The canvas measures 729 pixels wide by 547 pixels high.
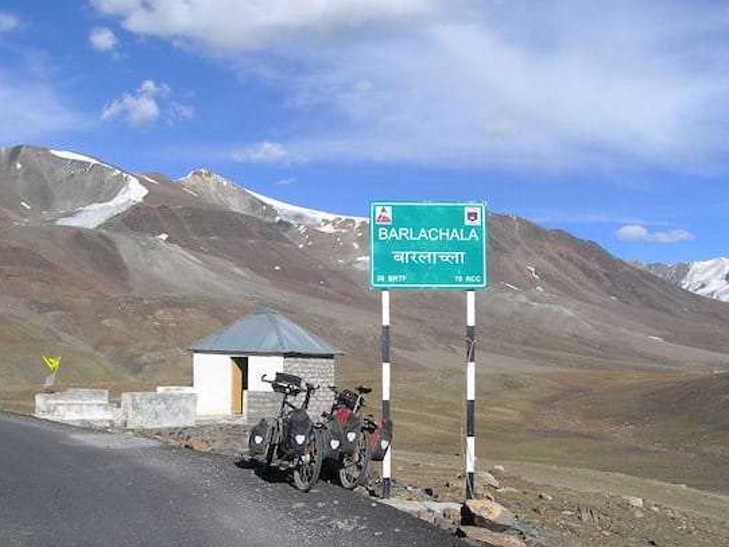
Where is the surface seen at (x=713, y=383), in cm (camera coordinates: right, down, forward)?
(2116, 666, 6043)

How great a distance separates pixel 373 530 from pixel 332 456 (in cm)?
249

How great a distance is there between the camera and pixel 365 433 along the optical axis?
41.7 feet

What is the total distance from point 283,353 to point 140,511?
61.1ft

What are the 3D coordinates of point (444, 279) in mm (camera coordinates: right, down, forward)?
(1038, 80, 12966)

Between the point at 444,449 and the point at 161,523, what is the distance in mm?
26072

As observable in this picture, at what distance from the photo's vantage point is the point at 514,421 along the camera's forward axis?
54658mm

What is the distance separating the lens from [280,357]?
95.0 ft

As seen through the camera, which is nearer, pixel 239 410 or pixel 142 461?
pixel 142 461

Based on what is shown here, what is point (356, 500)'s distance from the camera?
11430 mm

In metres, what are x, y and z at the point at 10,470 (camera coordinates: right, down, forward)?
(-4.64, 2.59, 12.96)

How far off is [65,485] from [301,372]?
17478 mm

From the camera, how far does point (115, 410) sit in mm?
24395

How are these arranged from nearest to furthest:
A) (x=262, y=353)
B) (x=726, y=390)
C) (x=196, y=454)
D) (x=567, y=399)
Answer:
(x=196, y=454), (x=262, y=353), (x=726, y=390), (x=567, y=399)

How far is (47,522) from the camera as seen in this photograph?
9.61 m

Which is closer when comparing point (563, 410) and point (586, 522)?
point (586, 522)

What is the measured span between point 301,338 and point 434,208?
1758cm

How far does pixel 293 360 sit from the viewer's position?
29158mm

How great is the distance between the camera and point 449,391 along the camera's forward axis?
227 ft

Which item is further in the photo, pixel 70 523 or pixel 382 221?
pixel 382 221

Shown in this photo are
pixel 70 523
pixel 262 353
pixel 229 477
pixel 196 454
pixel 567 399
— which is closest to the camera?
pixel 70 523

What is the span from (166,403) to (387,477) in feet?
39.3

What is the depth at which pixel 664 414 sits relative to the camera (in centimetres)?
5620
